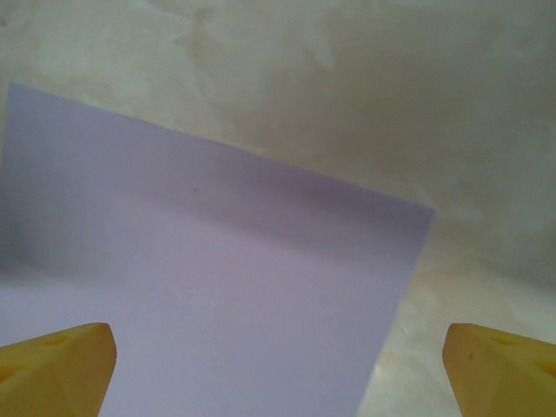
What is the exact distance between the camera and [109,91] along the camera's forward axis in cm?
14.6

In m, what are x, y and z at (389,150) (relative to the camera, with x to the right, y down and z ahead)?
(0.040, -0.022, 0.121)

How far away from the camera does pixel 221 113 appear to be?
13.5cm

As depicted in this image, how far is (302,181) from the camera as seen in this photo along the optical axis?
13.1 centimetres

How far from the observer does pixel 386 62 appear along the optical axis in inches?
4.62

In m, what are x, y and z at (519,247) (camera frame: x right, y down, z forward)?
(0.083, 0.012, 0.115)

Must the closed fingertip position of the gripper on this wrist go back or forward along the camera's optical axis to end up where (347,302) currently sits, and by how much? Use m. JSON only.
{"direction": "forward", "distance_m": 0.040}

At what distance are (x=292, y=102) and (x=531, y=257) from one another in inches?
3.91

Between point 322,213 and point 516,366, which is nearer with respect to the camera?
point 516,366

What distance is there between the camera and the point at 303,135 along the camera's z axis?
128 mm

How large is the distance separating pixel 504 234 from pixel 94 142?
16.8cm

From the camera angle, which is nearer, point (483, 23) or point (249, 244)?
point (483, 23)

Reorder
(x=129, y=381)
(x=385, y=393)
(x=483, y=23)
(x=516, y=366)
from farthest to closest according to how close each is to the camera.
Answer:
(x=129, y=381) > (x=385, y=393) > (x=483, y=23) > (x=516, y=366)

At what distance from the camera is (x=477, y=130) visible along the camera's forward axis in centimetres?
11.4

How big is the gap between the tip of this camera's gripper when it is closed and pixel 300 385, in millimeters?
64

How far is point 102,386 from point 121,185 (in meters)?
0.089

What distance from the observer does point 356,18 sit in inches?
4.63

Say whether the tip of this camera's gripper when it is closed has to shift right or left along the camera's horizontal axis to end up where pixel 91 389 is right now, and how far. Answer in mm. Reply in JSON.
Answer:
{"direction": "left", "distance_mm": 47}

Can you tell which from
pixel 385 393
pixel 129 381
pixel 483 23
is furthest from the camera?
pixel 129 381

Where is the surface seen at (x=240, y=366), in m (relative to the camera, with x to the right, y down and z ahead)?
(-0.017, 0.068, 0.150)

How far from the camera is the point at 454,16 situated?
0.362 feet

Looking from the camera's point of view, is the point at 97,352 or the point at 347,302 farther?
the point at 347,302

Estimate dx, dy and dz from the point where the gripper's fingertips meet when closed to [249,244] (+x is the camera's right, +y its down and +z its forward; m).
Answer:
(-0.012, -0.022, 0.047)

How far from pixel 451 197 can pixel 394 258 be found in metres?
0.029

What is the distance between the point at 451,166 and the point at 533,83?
0.113 ft

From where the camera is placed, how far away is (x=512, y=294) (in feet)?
0.387

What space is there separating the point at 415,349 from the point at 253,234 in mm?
77
